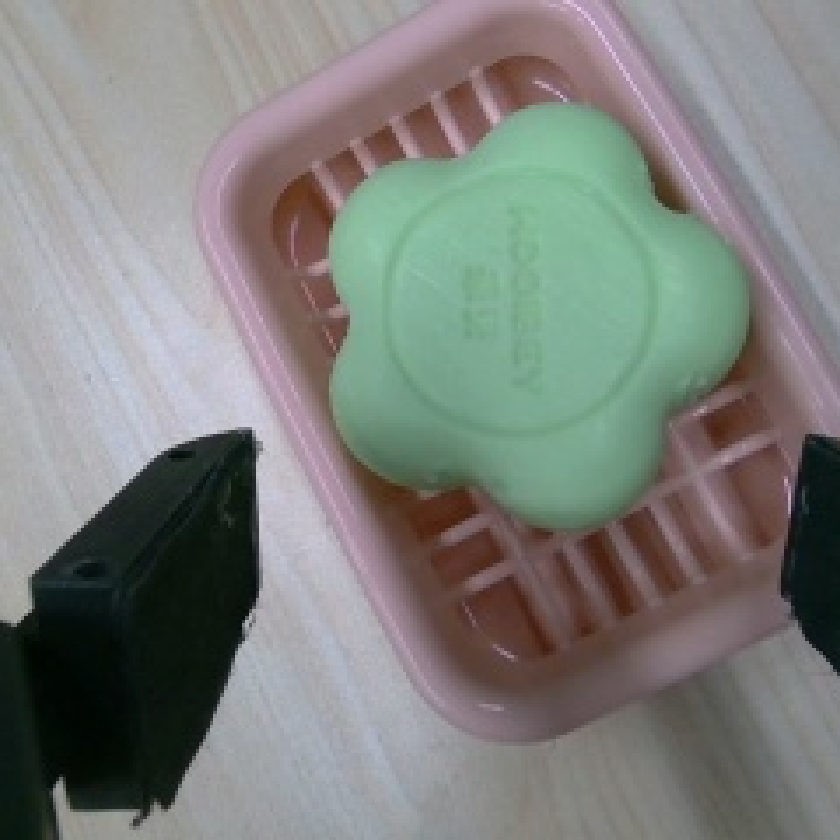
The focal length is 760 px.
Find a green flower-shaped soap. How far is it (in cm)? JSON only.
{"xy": [544, 295], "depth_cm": 10.8}
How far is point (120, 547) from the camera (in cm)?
6.8
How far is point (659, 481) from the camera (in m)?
0.139
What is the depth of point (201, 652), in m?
0.076
